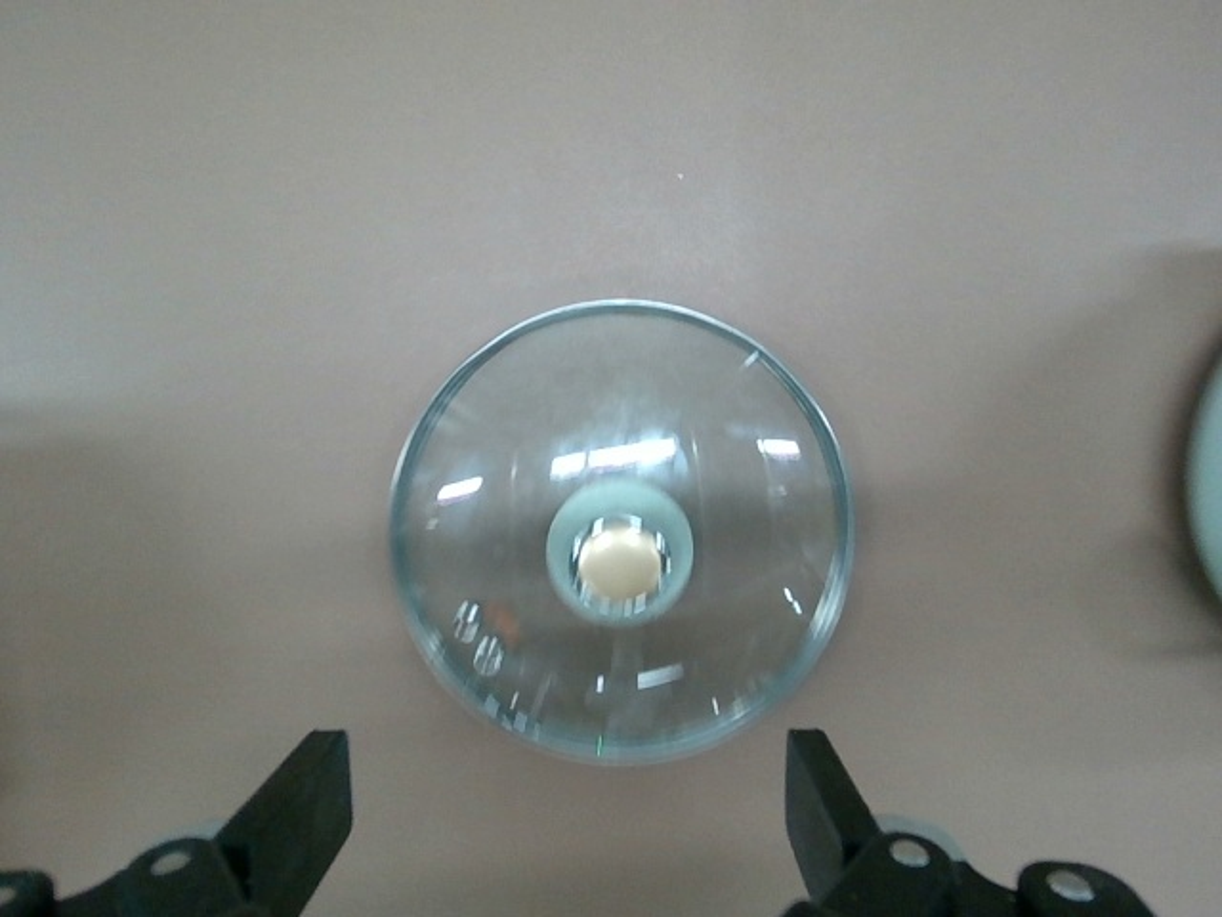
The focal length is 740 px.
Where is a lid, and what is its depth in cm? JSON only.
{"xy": [621, 554], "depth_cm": 33.4}
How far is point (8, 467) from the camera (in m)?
0.375
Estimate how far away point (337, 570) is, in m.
0.383
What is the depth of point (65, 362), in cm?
36.9
